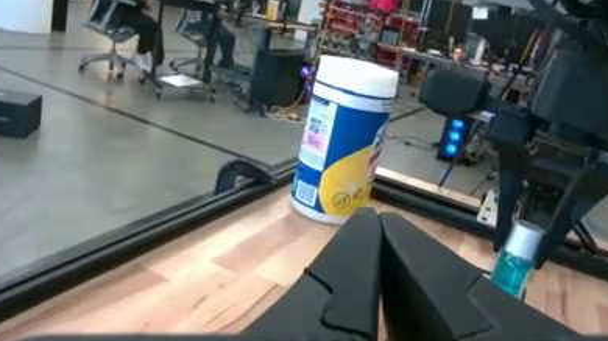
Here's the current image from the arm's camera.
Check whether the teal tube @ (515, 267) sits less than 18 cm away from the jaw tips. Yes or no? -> No
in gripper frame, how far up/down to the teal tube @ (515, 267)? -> Down: 12.3 cm
